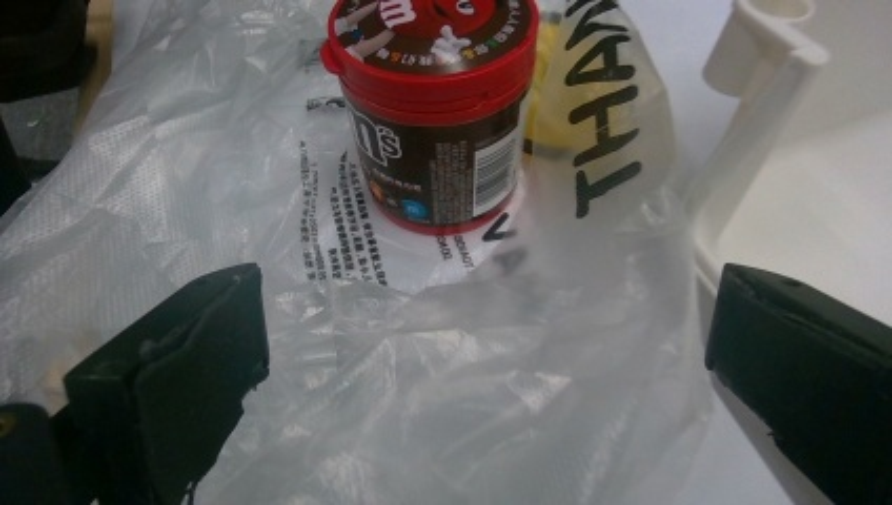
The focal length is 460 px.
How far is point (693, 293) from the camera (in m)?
0.108
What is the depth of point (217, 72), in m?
0.183
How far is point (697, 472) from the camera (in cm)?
13.4
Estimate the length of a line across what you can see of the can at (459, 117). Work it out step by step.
Physical span ≈ 5.4 cm
Edges: (352, 117), (522, 117)
Span in pixels = 522 - 352 = 170 px
